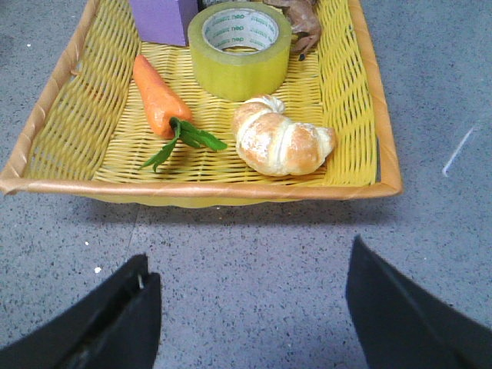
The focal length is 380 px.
What's the sideways correction so the jaws line up with the purple box near (163, 17)? Reply in plain English.
9.7 cm to the left or so.
so is the carrot near (157, 95) left of the tool tip or what
Yep
How far forward along the gripper's axis does the yellow basket near (201, 188) sit relative to the gripper's fingertips? Reply in plain English.
The yellow basket near (201, 188): 14.8 cm.
How far do I need to slide sideways to line up with the yellow basket near (201, 188)? Reply in plain English.
About 3.4 cm to the left, I think.
Which way is the croissant near (280, 141), left or right of the gripper jaws? Reply in plain English.
Right, no doubt.
From the fingertips, how far forward (along the gripper axis) is the purple box near (163, 17)? Reply in plain English.
Close to 37.0 cm.
Does the TCP fall short of the croissant near (280, 141) after 13 cm along its heading?
Yep
